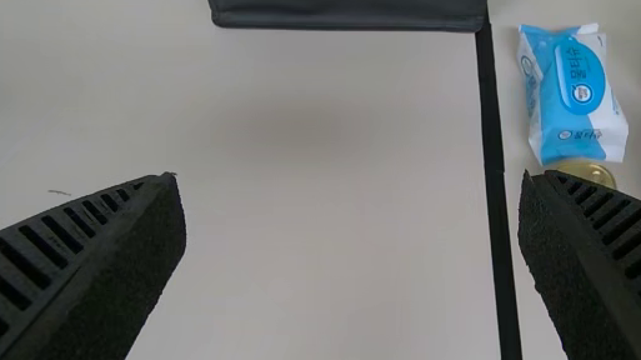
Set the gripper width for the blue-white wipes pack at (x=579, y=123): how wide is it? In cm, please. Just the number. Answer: 7.7
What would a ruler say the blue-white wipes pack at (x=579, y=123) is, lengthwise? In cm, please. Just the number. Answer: 12.8
